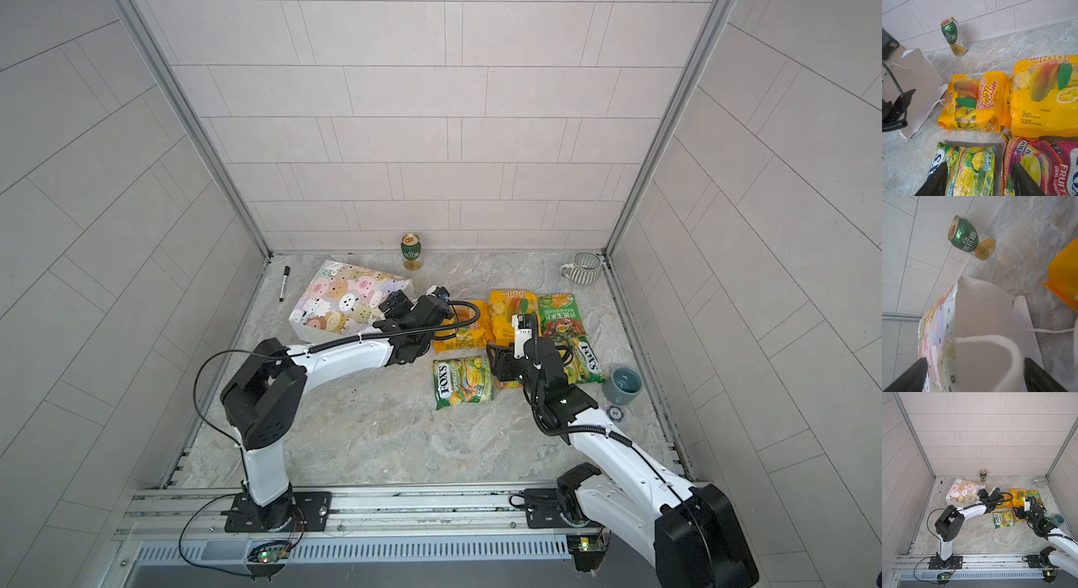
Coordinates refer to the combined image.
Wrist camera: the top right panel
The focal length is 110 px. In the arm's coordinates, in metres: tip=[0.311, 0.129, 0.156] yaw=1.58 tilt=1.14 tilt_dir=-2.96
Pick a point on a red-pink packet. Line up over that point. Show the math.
Red-pink packet: at (1048, 161)
Spot straight below the gripper: (1001, 179)
Offset right in the picture ≈ 0.074 m
Offset up in the picture ≈ 0.017 m
Picture right, in the arm's axes = (cos(yaw), sin(yaw)) = (cos(1.58), sin(1.58)) = (-0.009, 1.000)
Picture up, in the arm's axes = (-sin(yaw), cos(yaw)) = (-1.000, -0.009)
Move = offset right × picture right + offset up × picture up = 0.074 × (-0.009, 1.000) + 0.017 × (-1.000, -0.009) = (-0.018, 0.074) m
Target = tip + move = (0.311, 0.129) + (-0.018, 0.074) = (0.293, 0.203) m
Distance to move = √((-0.018)² + 0.074²) = 0.076 m
Lined up before the move (within 0.02 m)? 0.076 ≥ 0.02, so no
